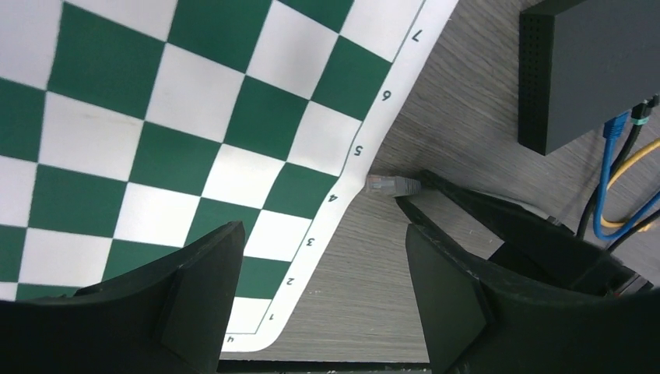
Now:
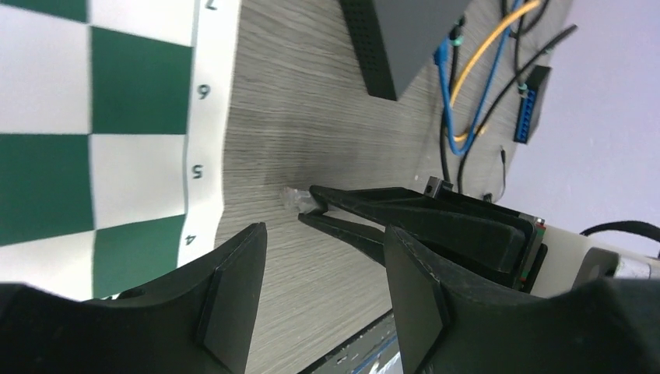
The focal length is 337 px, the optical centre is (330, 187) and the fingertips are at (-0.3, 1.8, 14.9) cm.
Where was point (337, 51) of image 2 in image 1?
[502, 96]
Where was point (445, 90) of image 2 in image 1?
[606, 167]
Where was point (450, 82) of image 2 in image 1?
[616, 160]
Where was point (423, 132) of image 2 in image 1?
[566, 200]
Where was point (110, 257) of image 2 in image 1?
[284, 184]
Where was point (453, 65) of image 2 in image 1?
[626, 144]
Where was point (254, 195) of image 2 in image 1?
[388, 185]
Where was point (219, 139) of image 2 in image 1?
[383, 134]
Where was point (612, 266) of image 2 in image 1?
out of view
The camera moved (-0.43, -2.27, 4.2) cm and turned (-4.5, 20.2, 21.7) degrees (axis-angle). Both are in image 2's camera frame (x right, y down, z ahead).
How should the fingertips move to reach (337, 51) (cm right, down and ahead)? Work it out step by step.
In image 1: (502, 96)
Lens distortion: small
Corrected for the turn = (502, 96) rotated by (4.5, -20.2, -21.7) degrees = (329, 44)
Disparity in x = 329 − 337 = -8 px, too small to triangulate
Estimated depth ≈ 20.8 cm
Right of the camera = (x − centre x) × depth / focal length = (337 − 330) × 20.8 / 337 = 0.4 cm
Down from the camera = (y − centre y) × depth / focal length = (51 − 187) × 20.8 / 337 = -8.4 cm
Offset = (right, down, depth) − fingertips = (0.4, -8.4, 20.8) − (-0.3, 1.8, 14.9) = (0.7, -10.2, 5.9) cm
Would the fingertips close on that exact spot? no
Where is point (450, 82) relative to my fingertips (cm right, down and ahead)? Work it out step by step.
In image 1: (616, 160)
Lens distortion: small, but the shift is too small to rely on once the turn is undone
Estimated depth ≈ 32.6 cm
Right of the camera ≈ 11.7 cm
Down from the camera ≈ -10.3 cm
Offset = (right, down, depth) − fingertips = (11.7, -10.3, 32.6) − (-0.3, 1.8, 14.9) = (12.0, -12.1, 17.7) cm
Would the fingertips close on that exact spot? no
